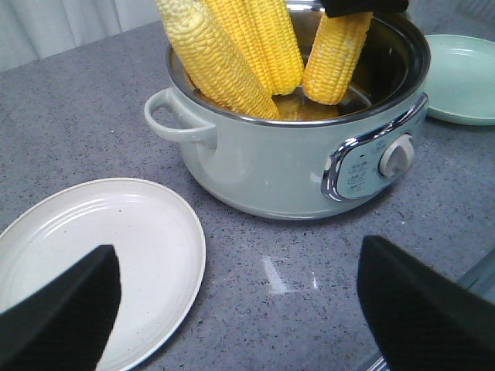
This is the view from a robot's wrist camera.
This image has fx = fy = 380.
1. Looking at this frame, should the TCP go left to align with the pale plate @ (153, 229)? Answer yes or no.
yes
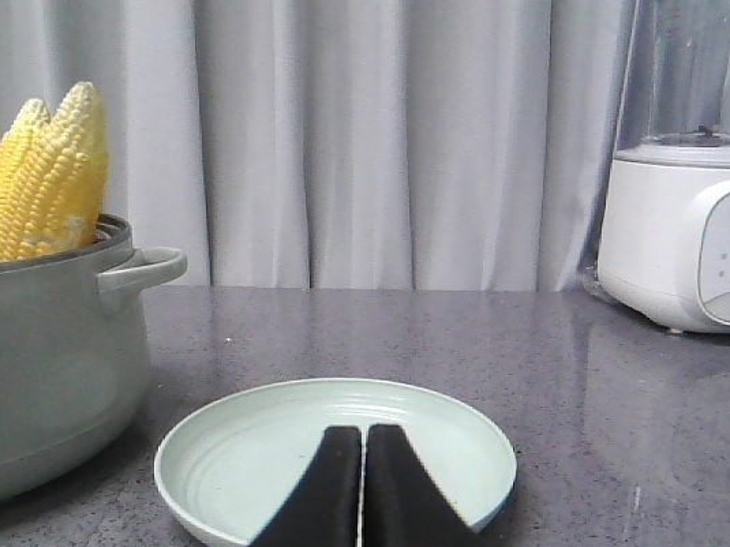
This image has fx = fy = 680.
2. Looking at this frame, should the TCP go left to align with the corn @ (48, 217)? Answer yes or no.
yes
